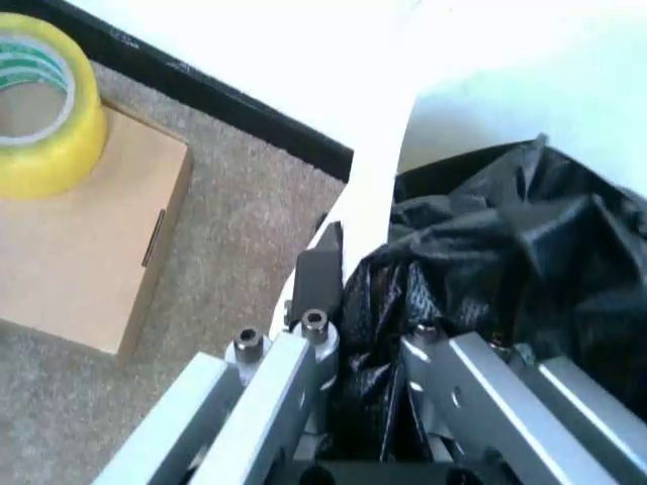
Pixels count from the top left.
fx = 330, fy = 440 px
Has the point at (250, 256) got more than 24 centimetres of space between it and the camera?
yes

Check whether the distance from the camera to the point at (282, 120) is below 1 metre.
yes

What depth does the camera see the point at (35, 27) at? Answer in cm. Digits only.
28.4

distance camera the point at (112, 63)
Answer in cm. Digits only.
39.8

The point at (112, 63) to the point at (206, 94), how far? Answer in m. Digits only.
0.115

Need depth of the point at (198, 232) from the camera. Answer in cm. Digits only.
40.1

